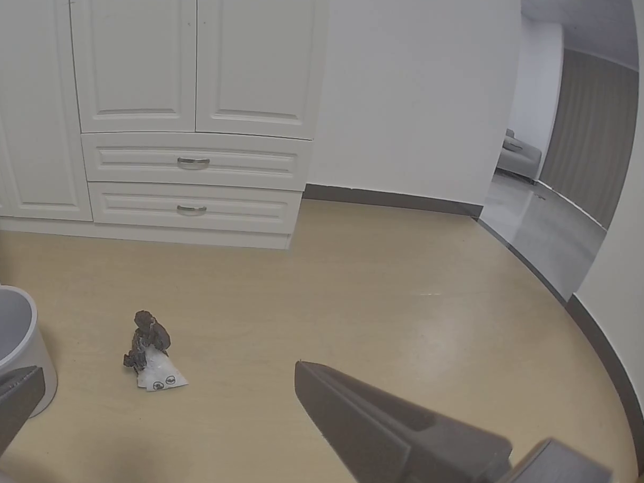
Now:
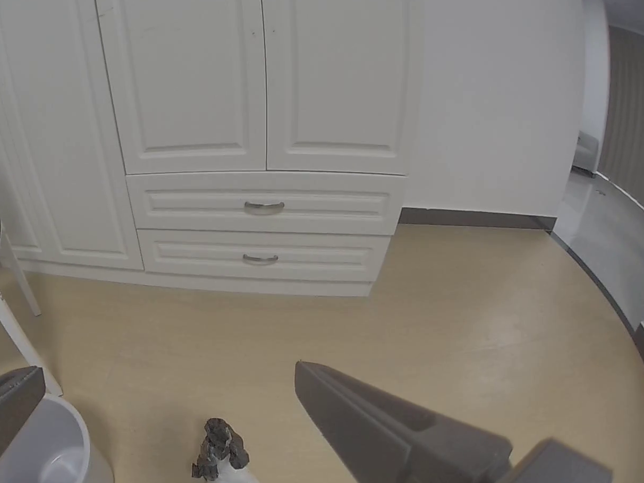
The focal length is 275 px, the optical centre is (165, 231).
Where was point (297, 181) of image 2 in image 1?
[220, 142]
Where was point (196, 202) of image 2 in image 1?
[138, 158]
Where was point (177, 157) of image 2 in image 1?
[124, 118]
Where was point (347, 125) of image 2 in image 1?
[260, 97]
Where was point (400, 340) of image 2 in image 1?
[314, 282]
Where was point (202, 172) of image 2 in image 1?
[144, 132]
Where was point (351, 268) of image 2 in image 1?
[270, 220]
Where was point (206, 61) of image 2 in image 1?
[151, 43]
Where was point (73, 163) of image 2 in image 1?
[37, 122]
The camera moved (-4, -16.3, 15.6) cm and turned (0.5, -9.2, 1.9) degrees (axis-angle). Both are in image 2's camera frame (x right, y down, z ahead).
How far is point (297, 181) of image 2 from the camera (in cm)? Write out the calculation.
Match in image 1: (220, 142)
Lens distortion: too large to triangulate
Depth ≈ 67.7 cm
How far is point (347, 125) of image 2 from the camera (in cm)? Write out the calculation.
Match in image 1: (260, 97)
Lens distortion: too large to triangulate
Depth ≈ 57.2 cm
